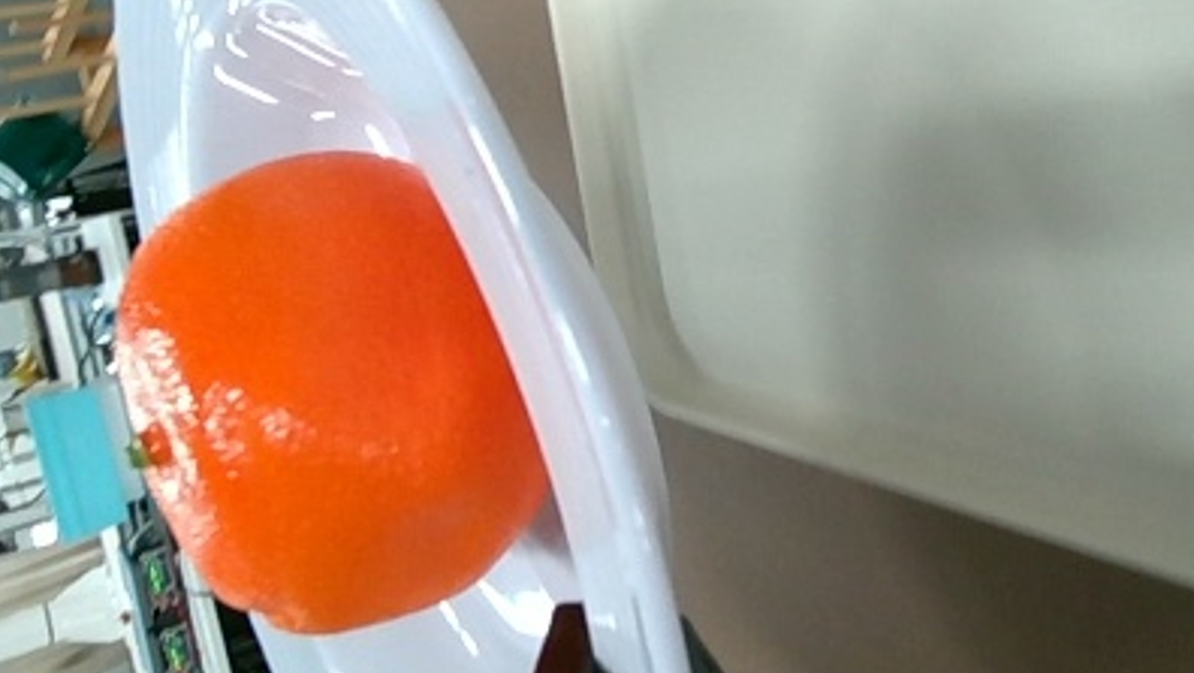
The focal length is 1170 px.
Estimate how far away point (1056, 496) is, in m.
0.261
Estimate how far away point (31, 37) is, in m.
1.075
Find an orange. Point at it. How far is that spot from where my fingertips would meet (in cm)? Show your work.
Where the fingertips would meet: at (639, 665), depth ≈ 16.4 cm
Orange: at (324, 399), depth ≈ 16.0 cm
Ahead = object depth - fingertip depth = 16.0 - 16.4 = -0.4 cm
Right of the fingertips ≈ -4.3 cm
Down from the fingertips ≈ -3.8 cm
Distance = sqrt(ahead^2 + right^2 + down^2) = sqrt((-0.4)^2 + (-4.3)^2 + (-3.8)^2) = 5.8 cm
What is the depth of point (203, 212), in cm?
17.3
